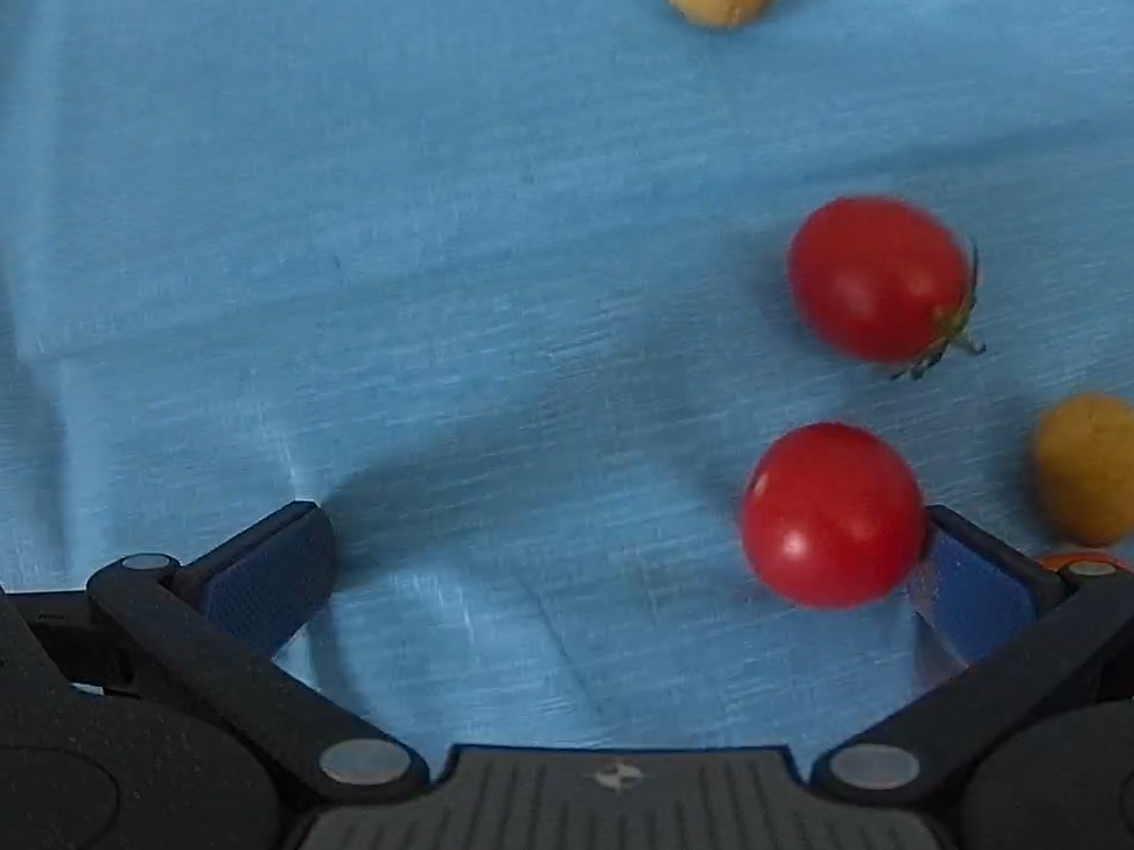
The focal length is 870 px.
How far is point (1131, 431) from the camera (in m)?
0.135
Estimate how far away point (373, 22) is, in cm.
18.0
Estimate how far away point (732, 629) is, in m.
0.137
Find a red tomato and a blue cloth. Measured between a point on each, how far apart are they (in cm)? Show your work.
Red tomato: pixel (834, 528), depth ≈ 12.7 cm
Blue cloth: pixel (218, 112), depth ≈ 17.1 cm
Difference across the image ≈ 14.2 cm
Depth difference = 17.1 - 12.7 = 4.4 cm
Straight-line distance = √(difference across the image² + depth difference²) = √(14.2² + 4.4²) = 14.9 cm
